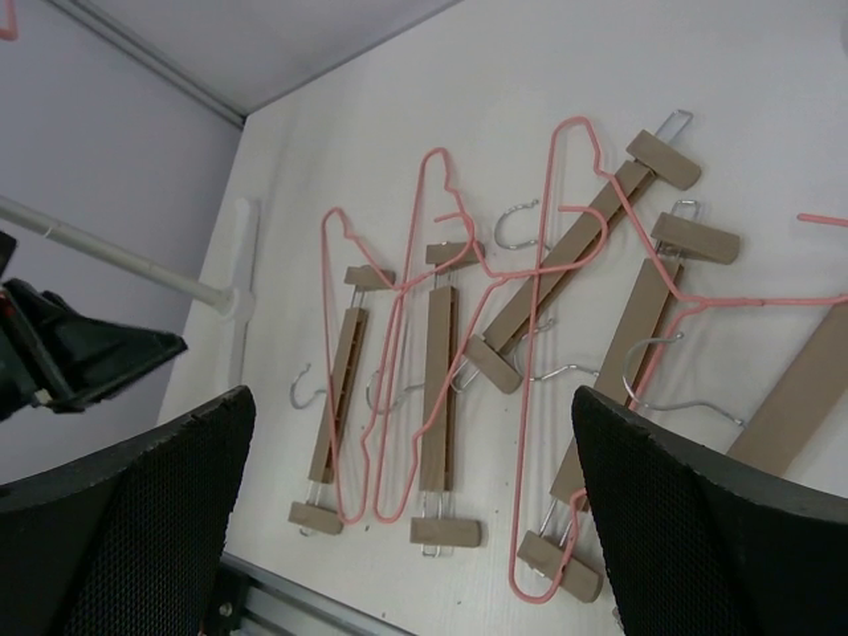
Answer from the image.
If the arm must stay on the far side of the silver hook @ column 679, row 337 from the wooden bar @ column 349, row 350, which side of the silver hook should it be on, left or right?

right

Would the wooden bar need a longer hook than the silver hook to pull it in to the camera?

yes

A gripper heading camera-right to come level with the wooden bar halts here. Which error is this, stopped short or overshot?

overshot

